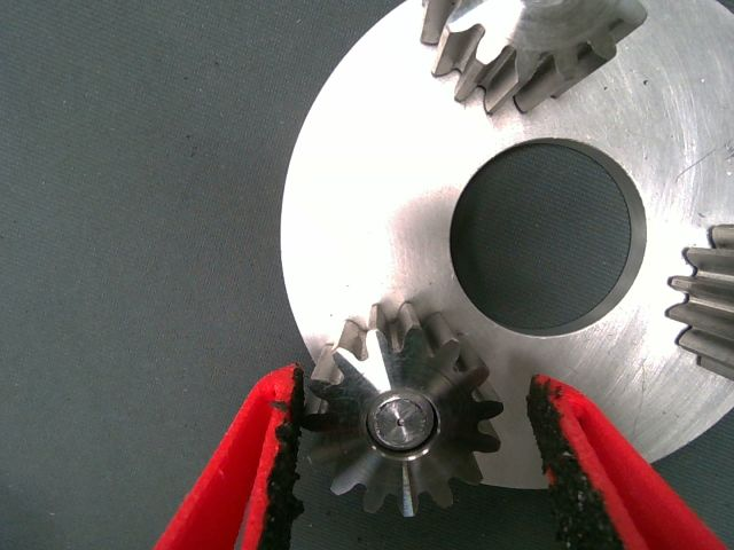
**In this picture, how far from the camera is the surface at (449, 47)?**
3.9 inches

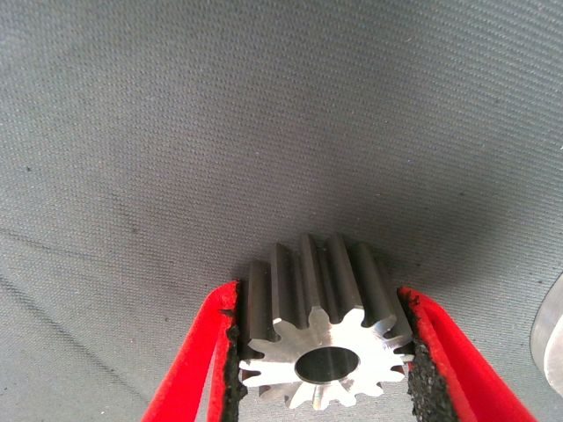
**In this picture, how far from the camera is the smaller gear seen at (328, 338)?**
2.9 inches

